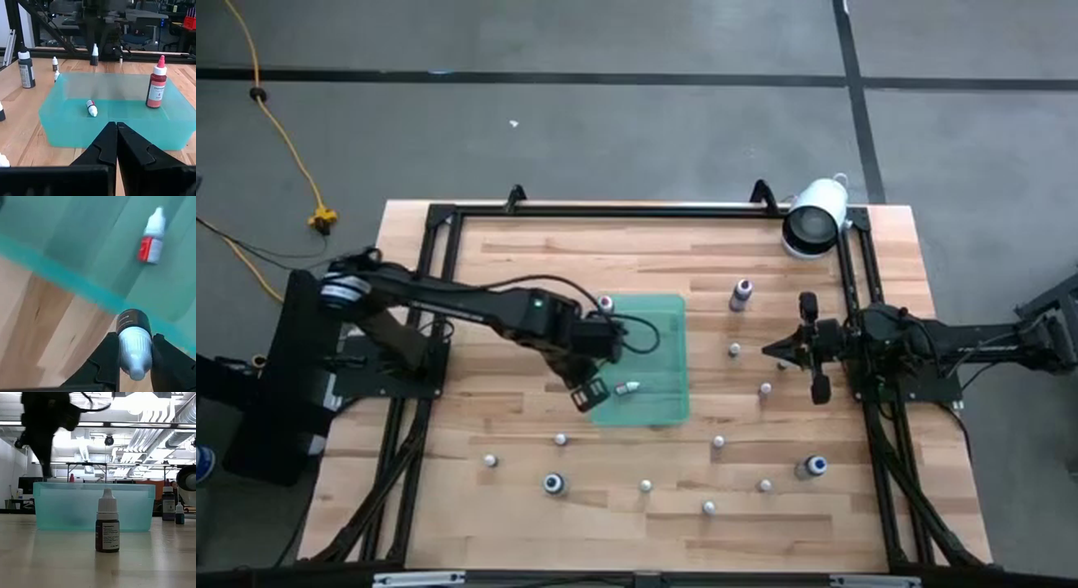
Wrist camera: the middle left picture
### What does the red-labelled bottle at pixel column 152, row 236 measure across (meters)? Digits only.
0.017

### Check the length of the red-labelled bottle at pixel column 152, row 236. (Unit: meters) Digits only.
0.049

